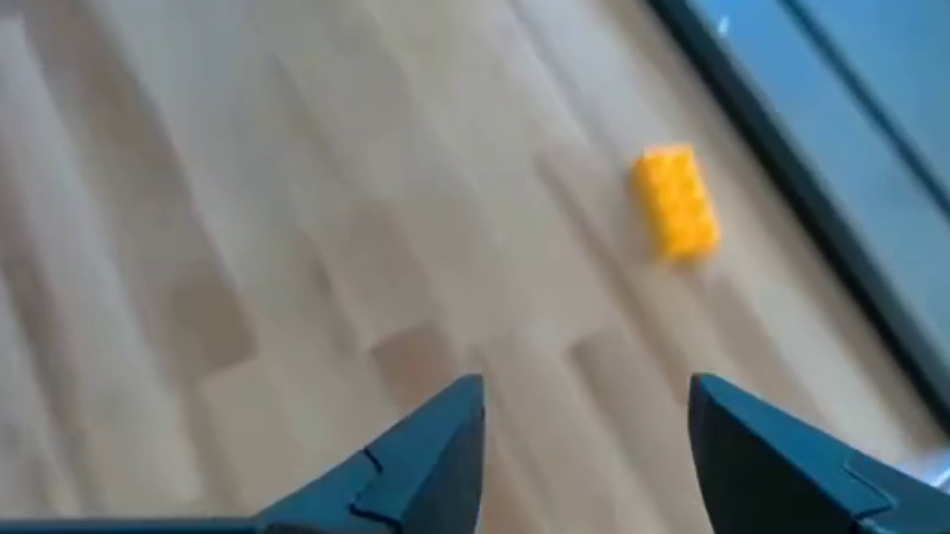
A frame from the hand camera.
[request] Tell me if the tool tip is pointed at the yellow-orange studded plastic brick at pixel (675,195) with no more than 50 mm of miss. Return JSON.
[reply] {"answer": false}
